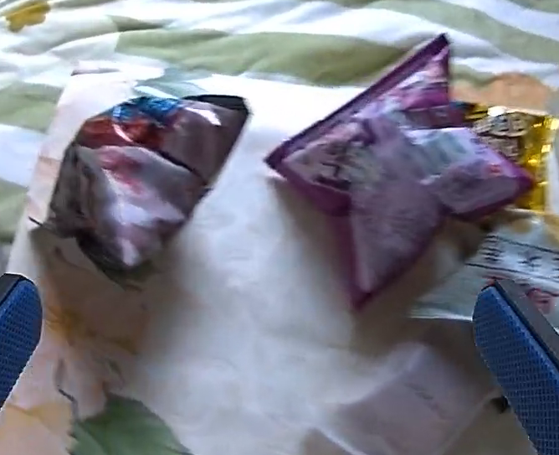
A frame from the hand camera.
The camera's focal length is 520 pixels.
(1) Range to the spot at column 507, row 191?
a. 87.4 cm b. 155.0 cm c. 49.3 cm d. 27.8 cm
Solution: d
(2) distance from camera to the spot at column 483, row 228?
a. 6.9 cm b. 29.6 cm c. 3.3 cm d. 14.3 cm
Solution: b
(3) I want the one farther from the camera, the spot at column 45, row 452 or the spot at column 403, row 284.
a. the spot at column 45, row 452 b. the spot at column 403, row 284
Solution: b
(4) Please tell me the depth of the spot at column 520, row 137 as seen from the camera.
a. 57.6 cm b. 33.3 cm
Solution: b
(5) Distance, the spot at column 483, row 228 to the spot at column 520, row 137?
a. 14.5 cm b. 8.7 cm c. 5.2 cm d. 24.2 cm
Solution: b
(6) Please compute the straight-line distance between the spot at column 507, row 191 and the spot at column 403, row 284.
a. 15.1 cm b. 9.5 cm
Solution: b
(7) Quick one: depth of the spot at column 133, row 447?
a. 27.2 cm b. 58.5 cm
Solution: a
